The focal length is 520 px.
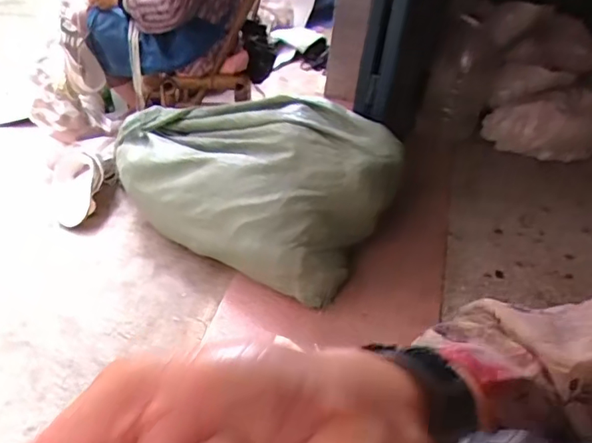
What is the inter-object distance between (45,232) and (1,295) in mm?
257

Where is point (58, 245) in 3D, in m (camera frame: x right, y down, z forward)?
(-0.674, 0.067, 1.430)

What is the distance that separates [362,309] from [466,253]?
38.4 centimetres

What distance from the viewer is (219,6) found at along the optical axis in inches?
64.66

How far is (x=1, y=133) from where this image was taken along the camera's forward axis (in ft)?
6.21

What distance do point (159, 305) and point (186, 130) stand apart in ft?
1.51

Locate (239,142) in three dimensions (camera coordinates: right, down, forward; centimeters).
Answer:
(-13.9, -19.0, 126.3)

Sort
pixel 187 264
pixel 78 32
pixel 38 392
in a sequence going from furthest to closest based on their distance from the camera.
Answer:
pixel 78 32
pixel 187 264
pixel 38 392

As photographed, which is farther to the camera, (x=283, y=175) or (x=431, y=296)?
(x=431, y=296)

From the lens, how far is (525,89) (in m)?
2.13

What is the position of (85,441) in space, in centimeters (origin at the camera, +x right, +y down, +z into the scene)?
(-4.8, 5.0, 11.3)

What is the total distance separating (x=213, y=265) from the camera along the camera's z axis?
1364 millimetres

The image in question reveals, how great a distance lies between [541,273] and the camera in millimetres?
1355

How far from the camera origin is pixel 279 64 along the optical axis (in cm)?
254.0

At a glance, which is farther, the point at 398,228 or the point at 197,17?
the point at 197,17

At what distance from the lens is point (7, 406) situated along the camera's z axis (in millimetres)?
1010

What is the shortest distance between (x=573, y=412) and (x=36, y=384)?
1087 mm

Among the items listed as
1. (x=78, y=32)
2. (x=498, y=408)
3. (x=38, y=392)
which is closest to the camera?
(x=498, y=408)

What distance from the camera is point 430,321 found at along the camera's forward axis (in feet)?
4.33

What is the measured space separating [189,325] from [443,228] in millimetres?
770

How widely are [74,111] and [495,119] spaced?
1412mm

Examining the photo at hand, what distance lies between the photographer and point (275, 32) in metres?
2.78
